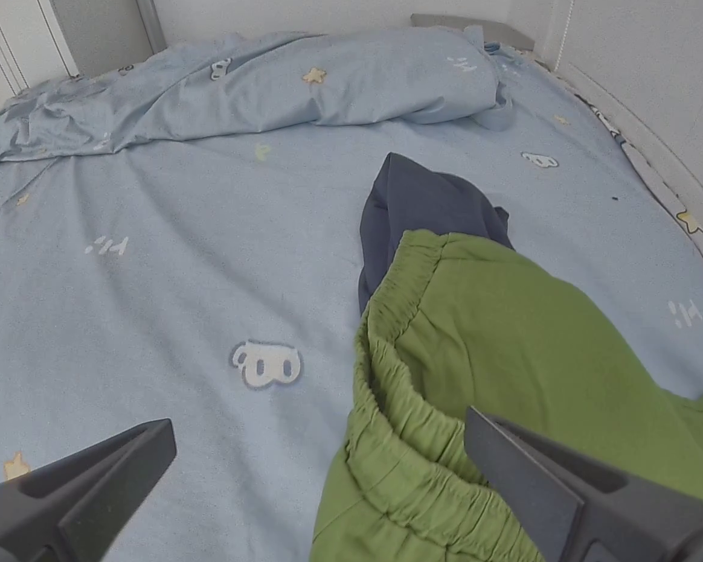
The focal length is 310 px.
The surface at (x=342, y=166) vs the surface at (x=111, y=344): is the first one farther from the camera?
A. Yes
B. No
A.
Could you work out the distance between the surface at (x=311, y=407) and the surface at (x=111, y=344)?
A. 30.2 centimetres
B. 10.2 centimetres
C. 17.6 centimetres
C.
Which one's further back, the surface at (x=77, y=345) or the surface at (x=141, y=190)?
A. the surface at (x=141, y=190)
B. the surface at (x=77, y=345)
A.
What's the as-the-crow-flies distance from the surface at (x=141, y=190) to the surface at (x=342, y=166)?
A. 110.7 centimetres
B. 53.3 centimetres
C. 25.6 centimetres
C.
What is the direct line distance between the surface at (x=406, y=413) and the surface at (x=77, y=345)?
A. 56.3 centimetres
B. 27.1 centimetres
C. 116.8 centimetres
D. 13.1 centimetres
B.
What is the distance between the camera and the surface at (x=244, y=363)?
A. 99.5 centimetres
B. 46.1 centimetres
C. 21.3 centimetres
C.
